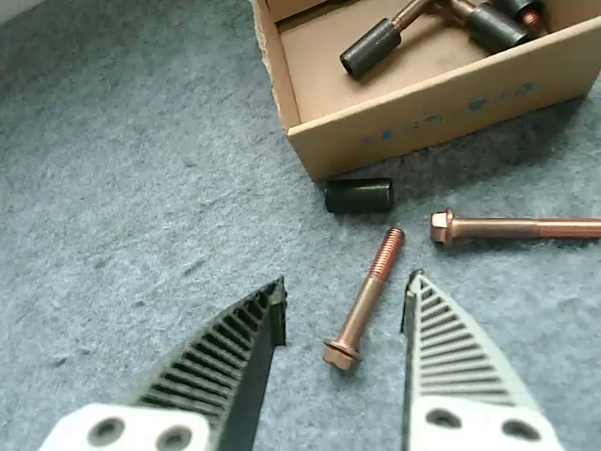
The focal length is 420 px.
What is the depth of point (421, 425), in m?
0.072
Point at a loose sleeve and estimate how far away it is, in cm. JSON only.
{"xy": [359, 195], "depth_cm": 22.0}
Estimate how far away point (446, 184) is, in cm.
22.4
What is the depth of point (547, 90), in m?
0.206
